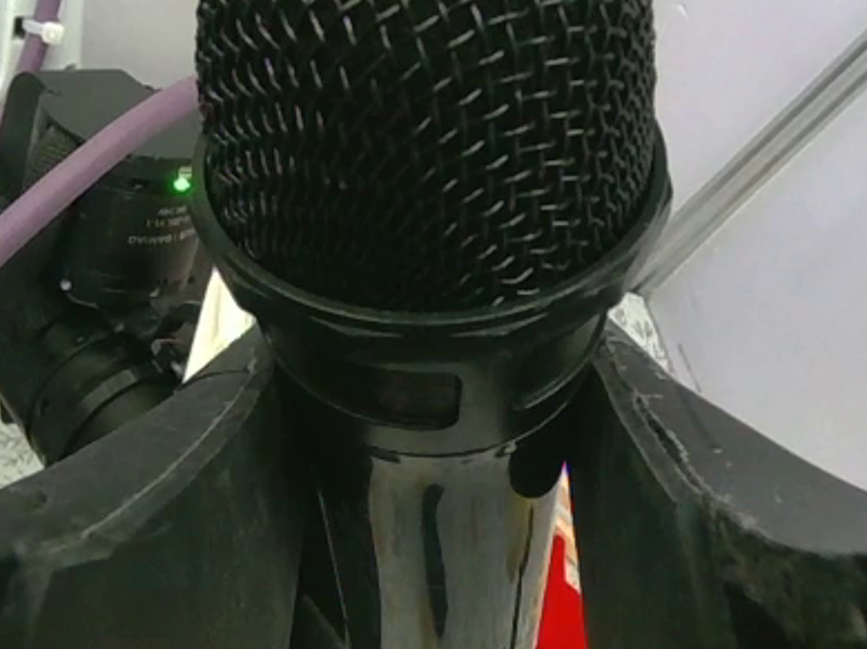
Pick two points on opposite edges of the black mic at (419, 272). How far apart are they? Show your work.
Physical span: about 3.8 cm
Opposite edges: (221, 272), (629, 272)
Span in pixels = 629 - 221 = 408 px
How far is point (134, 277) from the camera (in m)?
0.287
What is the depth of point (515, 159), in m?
0.079
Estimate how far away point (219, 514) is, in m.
0.088
